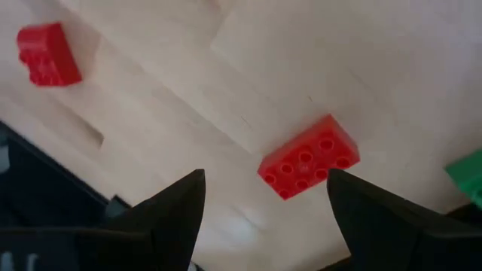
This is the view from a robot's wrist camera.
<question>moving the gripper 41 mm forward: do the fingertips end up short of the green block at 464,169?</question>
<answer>no</answer>
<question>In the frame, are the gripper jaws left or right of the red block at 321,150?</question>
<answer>left</answer>
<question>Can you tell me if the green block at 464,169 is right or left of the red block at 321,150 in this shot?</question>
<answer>right</answer>
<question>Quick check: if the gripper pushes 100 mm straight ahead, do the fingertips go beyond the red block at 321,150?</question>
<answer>yes</answer>
